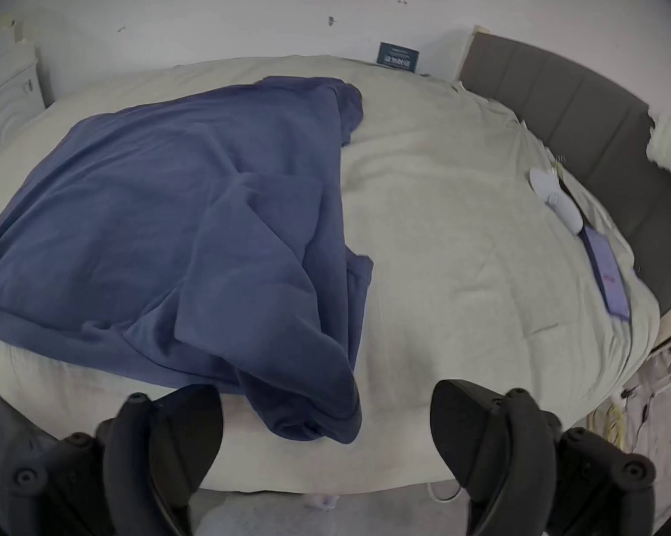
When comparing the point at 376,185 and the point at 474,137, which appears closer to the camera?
the point at 376,185

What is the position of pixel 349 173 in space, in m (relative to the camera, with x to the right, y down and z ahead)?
(0.016, -0.101, 0.258)

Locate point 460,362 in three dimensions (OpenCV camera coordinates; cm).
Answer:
(9.0, 6.7, 15.9)

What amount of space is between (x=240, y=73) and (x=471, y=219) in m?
0.65

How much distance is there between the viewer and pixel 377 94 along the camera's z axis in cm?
45.0

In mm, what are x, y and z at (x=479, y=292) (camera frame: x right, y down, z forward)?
(124, 21, 195)

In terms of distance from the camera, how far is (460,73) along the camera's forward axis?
0.79 m

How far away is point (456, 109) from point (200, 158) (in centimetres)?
55.9

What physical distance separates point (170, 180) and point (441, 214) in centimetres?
28.1

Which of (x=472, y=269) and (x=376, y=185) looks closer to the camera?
(x=472, y=269)

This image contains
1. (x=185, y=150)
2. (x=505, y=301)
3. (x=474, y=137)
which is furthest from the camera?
(x=474, y=137)

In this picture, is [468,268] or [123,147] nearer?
[468,268]

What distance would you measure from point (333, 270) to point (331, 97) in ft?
0.94

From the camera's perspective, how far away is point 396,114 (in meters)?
0.38

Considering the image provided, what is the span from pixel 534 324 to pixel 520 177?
28.1 centimetres

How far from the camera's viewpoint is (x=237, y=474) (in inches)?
4.19

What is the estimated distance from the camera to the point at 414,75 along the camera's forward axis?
76.4cm

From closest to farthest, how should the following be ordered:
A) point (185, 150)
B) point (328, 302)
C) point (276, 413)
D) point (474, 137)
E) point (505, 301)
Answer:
point (276, 413), point (328, 302), point (505, 301), point (185, 150), point (474, 137)

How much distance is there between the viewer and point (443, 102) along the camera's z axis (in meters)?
0.50

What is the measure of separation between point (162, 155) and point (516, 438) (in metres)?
0.36

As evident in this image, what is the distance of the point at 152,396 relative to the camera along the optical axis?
110 mm

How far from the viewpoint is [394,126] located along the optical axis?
34.6 cm

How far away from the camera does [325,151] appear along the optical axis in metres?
0.25
